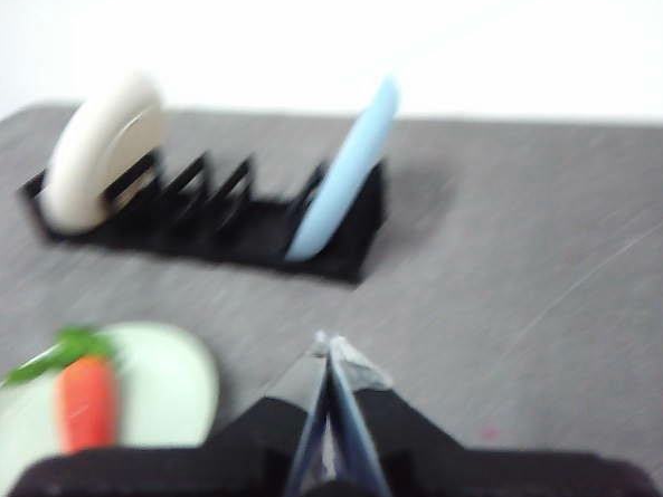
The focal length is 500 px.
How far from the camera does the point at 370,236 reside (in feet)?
1.820

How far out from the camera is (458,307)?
1.538 feet

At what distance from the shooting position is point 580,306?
0.455 meters

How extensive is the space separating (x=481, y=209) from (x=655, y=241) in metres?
0.175

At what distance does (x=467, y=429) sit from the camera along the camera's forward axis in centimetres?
37.2

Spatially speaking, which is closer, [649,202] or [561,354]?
[561,354]

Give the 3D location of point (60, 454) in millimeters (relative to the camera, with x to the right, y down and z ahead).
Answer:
(-210, 160, 391)

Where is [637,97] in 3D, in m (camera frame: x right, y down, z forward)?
(0.414, -0.204, 0.687)

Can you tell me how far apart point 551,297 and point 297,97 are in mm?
537

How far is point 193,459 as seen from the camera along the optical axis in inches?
2.19

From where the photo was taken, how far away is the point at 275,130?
0.805m

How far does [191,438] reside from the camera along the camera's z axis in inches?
15.18

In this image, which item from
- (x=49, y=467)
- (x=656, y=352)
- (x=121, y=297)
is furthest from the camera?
(x=121, y=297)

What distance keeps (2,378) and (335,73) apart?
0.599m

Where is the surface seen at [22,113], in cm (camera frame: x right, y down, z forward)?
(-59.5, -26.1, 97.7)

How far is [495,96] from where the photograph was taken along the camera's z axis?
0.742 m

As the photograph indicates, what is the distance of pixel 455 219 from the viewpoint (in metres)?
0.577

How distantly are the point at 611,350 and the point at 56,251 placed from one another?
59.3 cm

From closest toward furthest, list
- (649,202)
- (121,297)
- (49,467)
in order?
(49,467) → (121,297) → (649,202)

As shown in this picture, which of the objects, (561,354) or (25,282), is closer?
(561,354)

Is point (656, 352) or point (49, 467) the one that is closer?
point (49, 467)

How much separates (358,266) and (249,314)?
0.117 metres

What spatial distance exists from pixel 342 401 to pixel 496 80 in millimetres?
722
